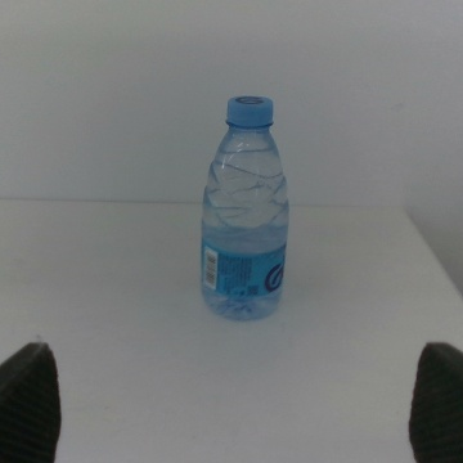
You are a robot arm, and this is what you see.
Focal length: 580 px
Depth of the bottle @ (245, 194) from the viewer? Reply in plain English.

The bottle @ (245, 194) sits 40.6 cm from the camera.

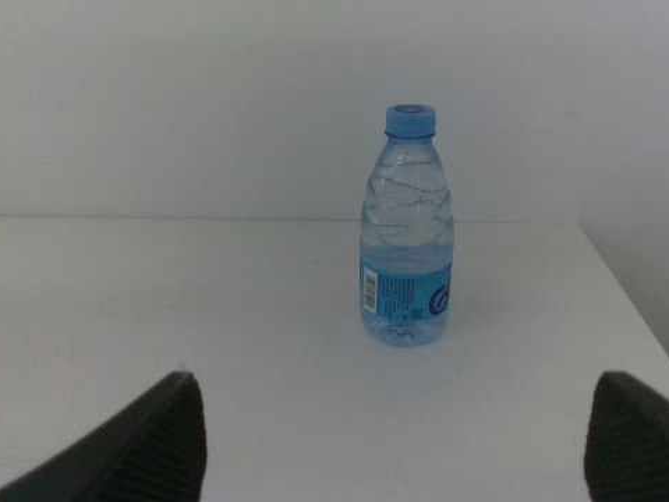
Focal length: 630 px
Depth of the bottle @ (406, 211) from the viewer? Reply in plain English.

The bottle @ (406, 211) sits 40.6 cm from the camera.

